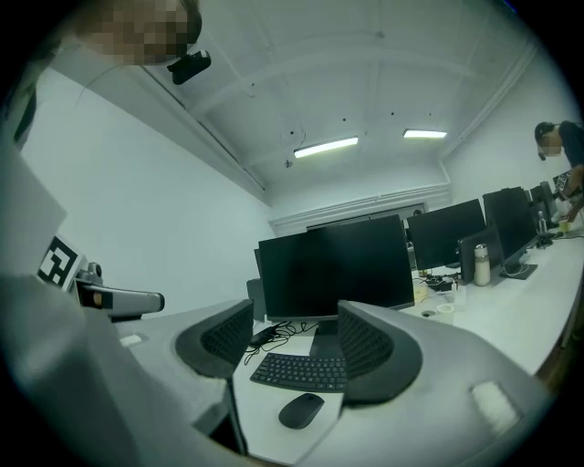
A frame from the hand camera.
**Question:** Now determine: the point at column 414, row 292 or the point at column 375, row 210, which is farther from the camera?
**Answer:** The point at column 375, row 210

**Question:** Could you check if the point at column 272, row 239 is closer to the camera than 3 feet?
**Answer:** Yes

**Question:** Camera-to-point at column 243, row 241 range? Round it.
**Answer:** 7 feet

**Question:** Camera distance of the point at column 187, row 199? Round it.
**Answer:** 4 feet

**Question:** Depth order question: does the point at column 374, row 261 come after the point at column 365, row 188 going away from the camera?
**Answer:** No

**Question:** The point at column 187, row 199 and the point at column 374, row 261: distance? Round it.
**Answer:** 6 feet

